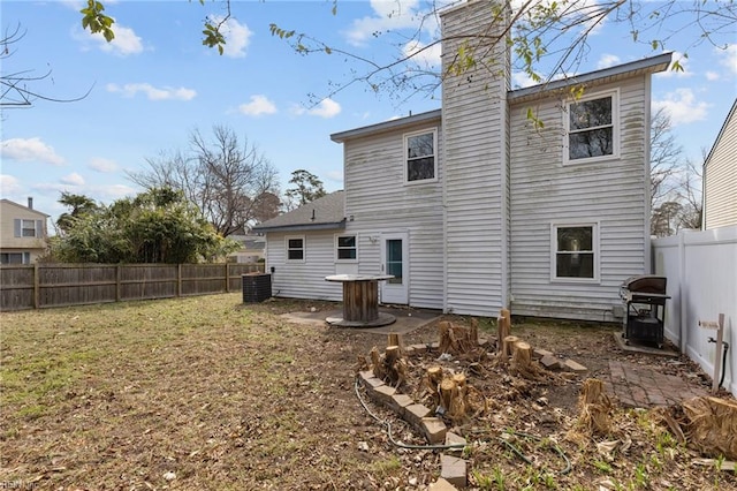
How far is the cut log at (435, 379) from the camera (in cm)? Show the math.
Edges: (434, 365), (434, 390)
True size ≈ 23.2 cm
Apparent size = 390 - 365 = 25 px
Focal length ≈ 360 px
Distance = focal length × true size / apparent size = 360 × 23.2 / 25 = 334.1 cm
